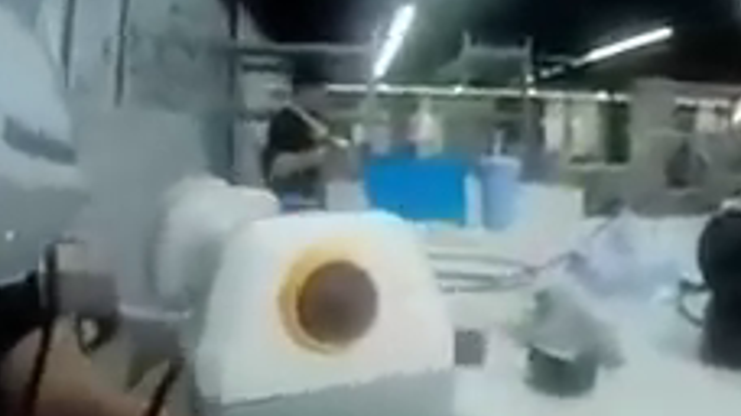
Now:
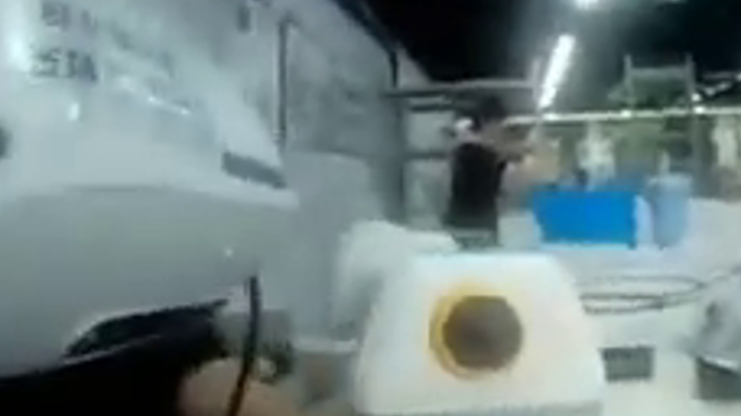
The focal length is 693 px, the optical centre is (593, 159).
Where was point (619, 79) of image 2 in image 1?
[454, 54]
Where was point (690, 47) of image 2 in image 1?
[530, 28]
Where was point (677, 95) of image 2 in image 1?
[511, 75]
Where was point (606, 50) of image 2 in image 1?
[445, 24]
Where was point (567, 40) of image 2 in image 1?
[408, 11]
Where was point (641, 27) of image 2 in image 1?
[483, 4]
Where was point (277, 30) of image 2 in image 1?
out of view
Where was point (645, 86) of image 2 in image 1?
[480, 63]
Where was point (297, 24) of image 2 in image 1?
out of view
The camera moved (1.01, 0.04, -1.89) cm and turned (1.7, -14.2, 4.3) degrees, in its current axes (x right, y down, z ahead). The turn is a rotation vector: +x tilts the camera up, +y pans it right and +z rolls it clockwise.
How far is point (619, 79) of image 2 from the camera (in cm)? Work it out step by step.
Same point in image 1: (454, 54)
Lens distortion: small
With the camera's turn undone = (454, 54) rotated by (-1.7, 14.2, -4.3) degrees = (621, 81)
Disparity in x = 621 − 619 = 2 px, too small to triangulate
Depth by eye ≈ 620.4 cm
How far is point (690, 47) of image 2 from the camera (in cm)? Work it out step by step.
Same point in image 1: (530, 28)
Lens distortion: small
With the camera's turn undone = (530, 28) rotated by (-1.7, 14.2, -4.3) degrees = (694, 47)
Disparity in x = 694 − 690 = 4 px, too small to triangulate
Depth by eye ≈ 607.2 cm
